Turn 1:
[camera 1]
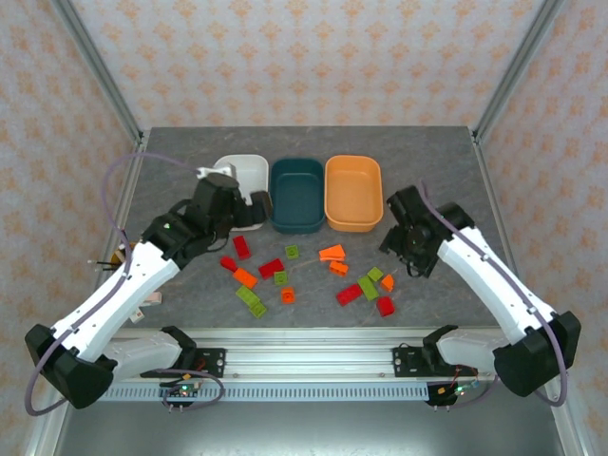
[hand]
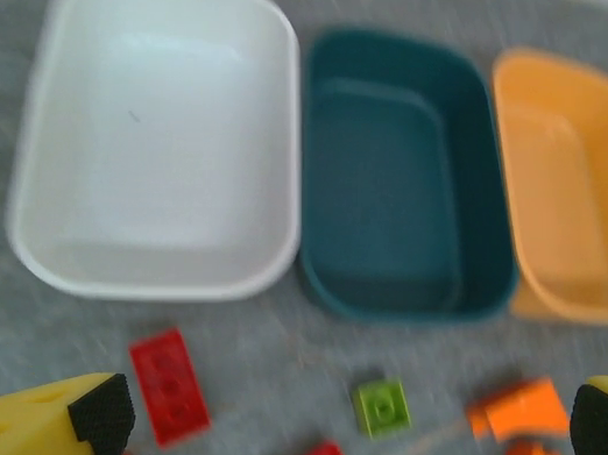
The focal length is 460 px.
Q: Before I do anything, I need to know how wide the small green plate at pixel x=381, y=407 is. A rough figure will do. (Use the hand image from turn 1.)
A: about 4 cm
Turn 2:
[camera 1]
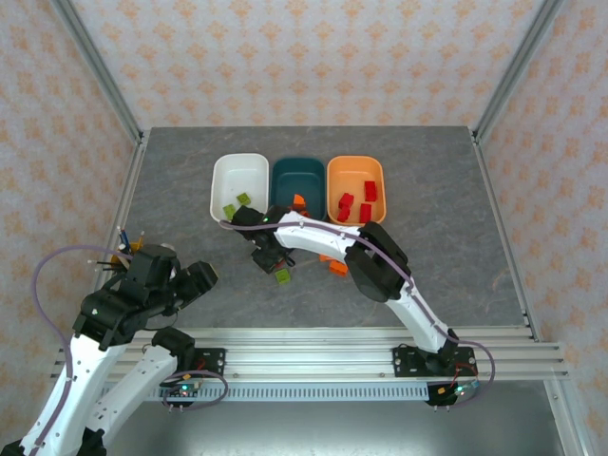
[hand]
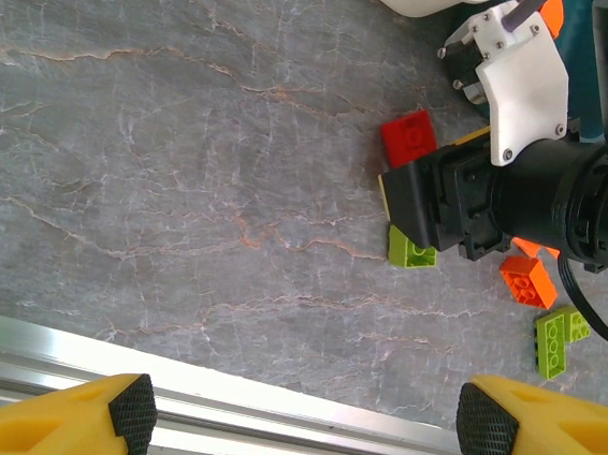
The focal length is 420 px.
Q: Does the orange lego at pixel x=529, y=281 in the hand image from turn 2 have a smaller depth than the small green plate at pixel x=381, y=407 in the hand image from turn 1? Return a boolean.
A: false
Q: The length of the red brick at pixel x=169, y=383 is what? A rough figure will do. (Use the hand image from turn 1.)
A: about 6 cm
